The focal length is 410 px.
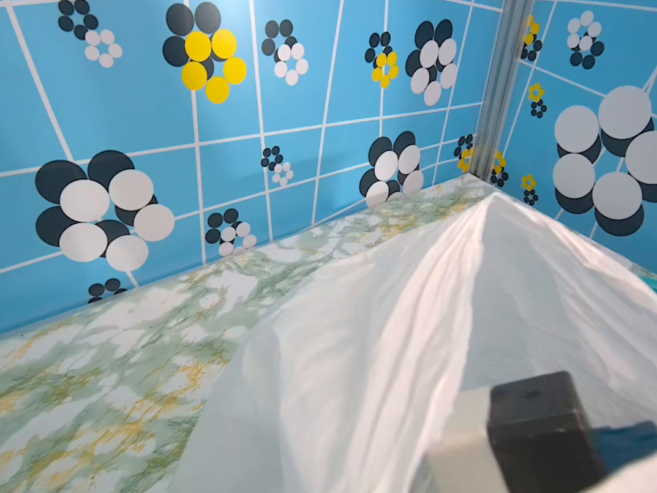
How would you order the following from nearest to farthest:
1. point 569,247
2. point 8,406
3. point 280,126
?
point 569,247 < point 8,406 < point 280,126

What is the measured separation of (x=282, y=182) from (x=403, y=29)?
0.979ft

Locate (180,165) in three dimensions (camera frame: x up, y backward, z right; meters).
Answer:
(0.107, -0.574, -0.205)

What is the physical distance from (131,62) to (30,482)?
0.424m

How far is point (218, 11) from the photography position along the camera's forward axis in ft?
1.672

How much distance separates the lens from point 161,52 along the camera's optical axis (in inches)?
19.57

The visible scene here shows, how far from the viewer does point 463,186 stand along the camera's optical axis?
0.832 m

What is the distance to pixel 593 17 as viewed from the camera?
0.659 m

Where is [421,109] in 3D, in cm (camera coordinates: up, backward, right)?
(23.5, -76.2, 17.2)

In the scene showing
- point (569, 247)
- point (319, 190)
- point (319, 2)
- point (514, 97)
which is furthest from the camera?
point (514, 97)

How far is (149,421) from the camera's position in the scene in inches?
16.91

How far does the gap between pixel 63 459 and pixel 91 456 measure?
1.02 inches

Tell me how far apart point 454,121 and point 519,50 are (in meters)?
0.159

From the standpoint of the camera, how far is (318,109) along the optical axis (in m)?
0.648

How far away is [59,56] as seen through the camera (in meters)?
0.446

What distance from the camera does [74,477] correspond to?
15.14 inches

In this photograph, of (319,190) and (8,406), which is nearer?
(8,406)

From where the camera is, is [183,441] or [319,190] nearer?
[183,441]

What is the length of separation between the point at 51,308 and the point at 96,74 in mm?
304

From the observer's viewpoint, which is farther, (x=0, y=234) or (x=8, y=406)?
(x=0, y=234)

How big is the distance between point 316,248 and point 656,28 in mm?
573

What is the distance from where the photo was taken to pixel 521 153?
2.720 ft

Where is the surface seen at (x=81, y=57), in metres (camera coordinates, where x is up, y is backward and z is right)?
(0.196, -0.456, -0.275)
